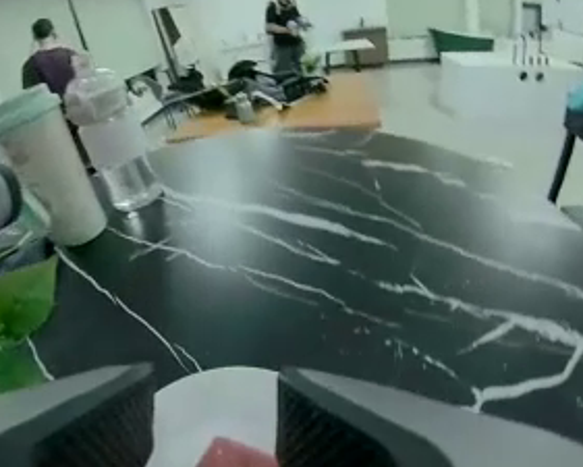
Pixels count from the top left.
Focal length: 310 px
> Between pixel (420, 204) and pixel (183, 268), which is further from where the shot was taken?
pixel (420, 204)
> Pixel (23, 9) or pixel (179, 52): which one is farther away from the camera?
pixel (179, 52)
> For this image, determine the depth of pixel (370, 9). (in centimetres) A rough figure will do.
512cm
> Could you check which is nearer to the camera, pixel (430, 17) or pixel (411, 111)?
pixel (411, 111)
